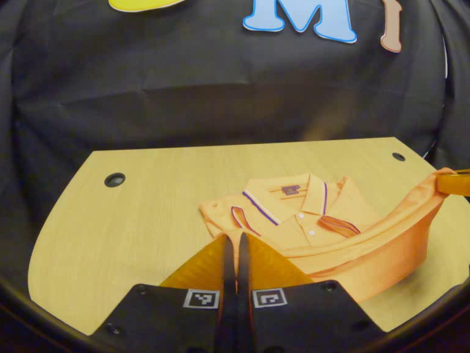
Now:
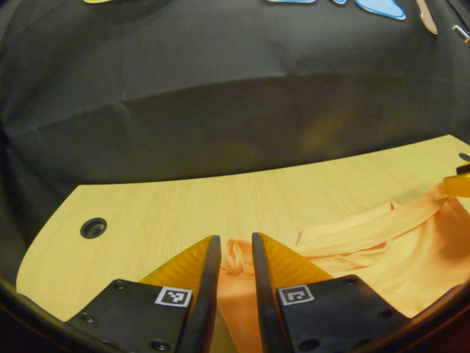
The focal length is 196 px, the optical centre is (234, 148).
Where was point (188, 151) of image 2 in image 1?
[183, 125]
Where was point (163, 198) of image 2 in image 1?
[166, 153]
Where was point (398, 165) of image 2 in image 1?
[325, 147]
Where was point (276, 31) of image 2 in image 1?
[248, 53]
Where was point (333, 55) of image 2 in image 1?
[285, 71]
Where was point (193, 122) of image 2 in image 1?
[188, 107]
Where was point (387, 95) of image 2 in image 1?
[325, 99]
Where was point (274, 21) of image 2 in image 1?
[248, 46]
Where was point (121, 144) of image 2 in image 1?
[137, 117]
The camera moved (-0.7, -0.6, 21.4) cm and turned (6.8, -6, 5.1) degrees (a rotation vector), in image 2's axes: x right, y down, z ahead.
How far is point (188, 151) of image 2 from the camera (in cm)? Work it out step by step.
Match in image 1: (183, 125)
Lens distortion: too large to triangulate
Depth ≈ 36.0 cm
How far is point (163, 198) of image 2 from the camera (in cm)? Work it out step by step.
Match in image 1: (166, 153)
Lens distortion: too large to triangulate
Depth ≈ 30.9 cm
